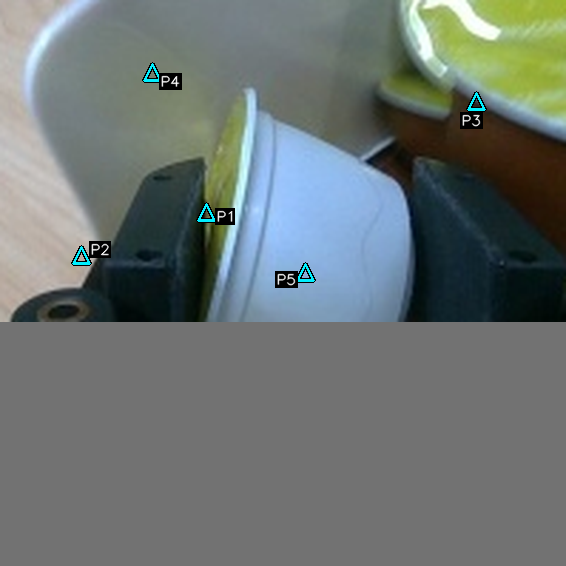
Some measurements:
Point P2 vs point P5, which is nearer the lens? point P5
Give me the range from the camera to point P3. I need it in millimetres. 100
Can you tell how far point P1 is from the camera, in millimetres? 91
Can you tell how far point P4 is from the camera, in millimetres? 98
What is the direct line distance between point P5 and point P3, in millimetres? 43
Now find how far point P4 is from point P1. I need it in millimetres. 25
